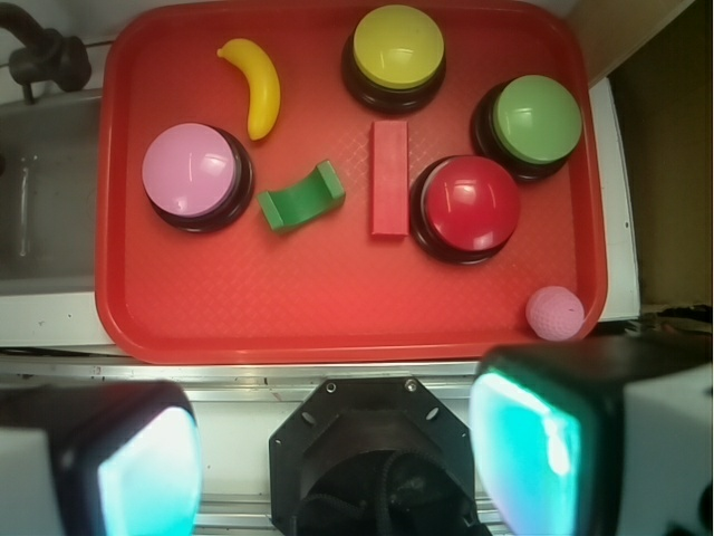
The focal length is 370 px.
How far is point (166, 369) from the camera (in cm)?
29.0
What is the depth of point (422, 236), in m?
0.286
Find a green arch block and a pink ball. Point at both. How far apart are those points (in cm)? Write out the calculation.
Green arch block: pixel (300, 199), depth: about 28.8 cm
Pink ball: pixel (555, 310), depth: about 27.5 cm
Gap in the image plane: about 21.4 cm
Depth gap = 28.8 - 27.5 = 1.3 cm
Total distance = sqrt(gap in the image plane^2 + depth gap^2) = sqrt(21.4^2 + 1.3^2) = 21.4 cm
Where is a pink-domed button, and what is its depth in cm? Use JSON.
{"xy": [194, 173], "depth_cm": 27.0}
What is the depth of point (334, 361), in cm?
28.4
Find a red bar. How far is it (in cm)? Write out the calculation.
Location: (389, 178)
Edges: (390, 121), (390, 236)
Apparent size = 236 - 121 = 115 px
Physical size: about 9.2 cm
Depth = focal length * physical size / apparent size = 370 * 9.2 / 115 = 29.6 cm
